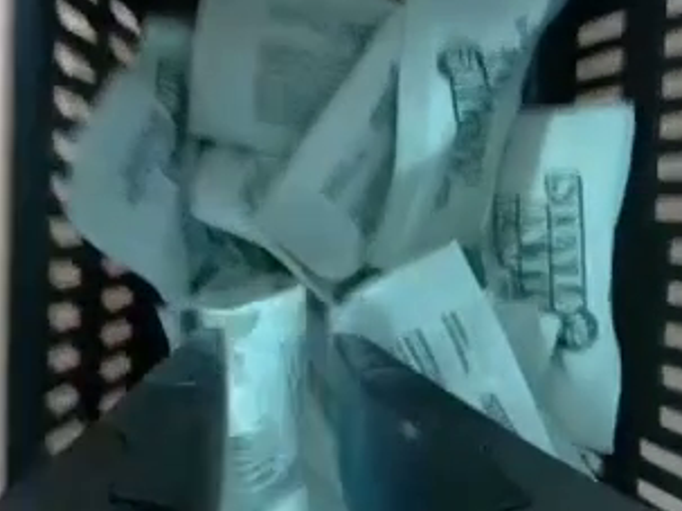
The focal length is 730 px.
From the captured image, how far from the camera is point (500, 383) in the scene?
0.128m

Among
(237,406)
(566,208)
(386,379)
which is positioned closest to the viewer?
(386,379)

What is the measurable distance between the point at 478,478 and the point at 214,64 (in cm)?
8.5

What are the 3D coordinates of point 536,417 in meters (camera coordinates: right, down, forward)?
(0.032, 0.027, 0.128)

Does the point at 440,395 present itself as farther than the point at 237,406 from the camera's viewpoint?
No

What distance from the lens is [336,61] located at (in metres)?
0.134

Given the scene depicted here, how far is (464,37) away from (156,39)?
58 mm

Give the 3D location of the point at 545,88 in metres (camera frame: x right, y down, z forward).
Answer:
(0.041, -0.034, 0.156)

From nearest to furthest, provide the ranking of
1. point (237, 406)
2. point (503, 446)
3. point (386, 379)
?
1. point (503, 446)
2. point (386, 379)
3. point (237, 406)

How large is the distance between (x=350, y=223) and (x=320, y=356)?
24mm

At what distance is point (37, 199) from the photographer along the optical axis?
0.101 metres

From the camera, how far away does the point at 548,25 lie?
5.94 inches

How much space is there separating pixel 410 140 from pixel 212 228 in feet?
0.125

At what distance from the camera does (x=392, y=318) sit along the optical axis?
12.7 centimetres

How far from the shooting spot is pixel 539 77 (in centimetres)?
15.5

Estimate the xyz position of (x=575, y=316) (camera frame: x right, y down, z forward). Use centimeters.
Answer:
(4.1, 1.1, 13.9)

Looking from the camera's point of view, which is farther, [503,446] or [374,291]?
[374,291]

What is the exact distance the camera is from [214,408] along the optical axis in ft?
0.285

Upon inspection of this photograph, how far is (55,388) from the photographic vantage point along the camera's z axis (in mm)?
107

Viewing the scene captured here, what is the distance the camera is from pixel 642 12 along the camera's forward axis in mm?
138

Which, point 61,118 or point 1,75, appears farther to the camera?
point 1,75

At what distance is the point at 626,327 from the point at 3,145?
0.131 m

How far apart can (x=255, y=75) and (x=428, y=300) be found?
5.0 centimetres
